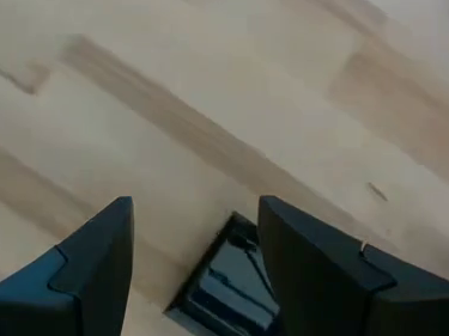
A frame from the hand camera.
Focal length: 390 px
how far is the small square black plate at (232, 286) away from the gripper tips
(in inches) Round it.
4 inches
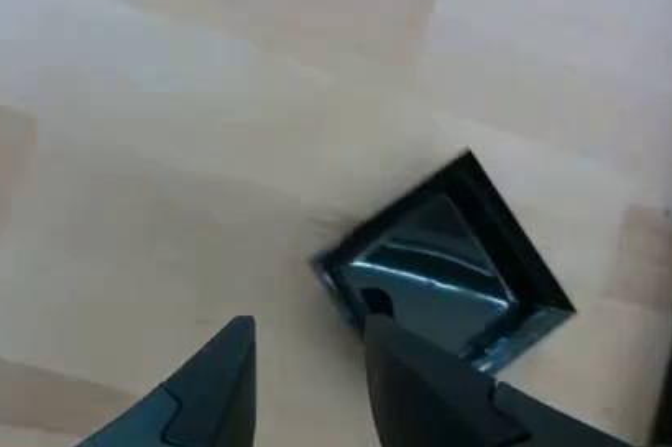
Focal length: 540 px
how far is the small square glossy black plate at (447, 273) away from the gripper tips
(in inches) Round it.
3 inches
